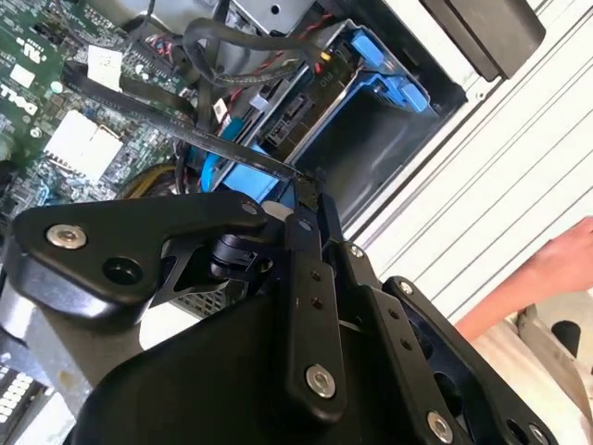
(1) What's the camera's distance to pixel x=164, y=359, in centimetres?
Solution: 6.3 centimetres
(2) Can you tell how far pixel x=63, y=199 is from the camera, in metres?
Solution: 0.311 metres
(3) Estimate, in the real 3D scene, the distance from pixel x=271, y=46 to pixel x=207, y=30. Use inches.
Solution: 1.2 inches
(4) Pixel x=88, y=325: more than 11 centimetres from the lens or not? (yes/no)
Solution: No
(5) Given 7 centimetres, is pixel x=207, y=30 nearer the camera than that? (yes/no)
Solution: No
